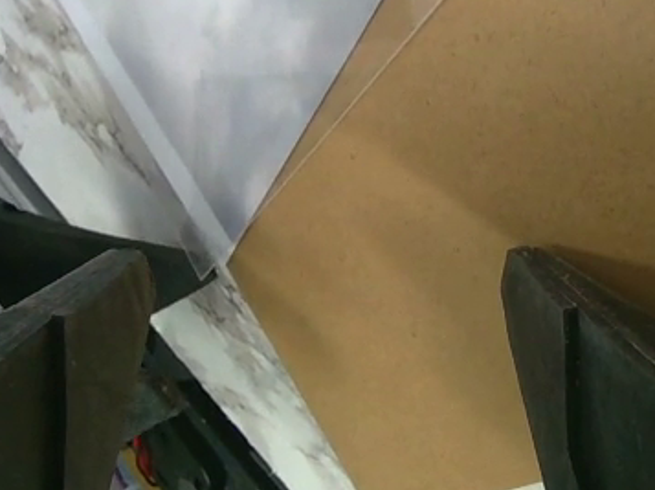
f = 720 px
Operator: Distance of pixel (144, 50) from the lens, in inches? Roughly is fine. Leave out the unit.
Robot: 10
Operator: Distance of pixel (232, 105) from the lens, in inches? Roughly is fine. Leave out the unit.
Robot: 9
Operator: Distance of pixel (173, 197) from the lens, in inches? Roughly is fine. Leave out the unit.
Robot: 11
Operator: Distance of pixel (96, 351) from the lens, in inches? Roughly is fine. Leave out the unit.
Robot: 5
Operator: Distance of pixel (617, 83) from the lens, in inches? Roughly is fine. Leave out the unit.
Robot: 5
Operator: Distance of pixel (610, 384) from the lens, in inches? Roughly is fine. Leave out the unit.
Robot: 4
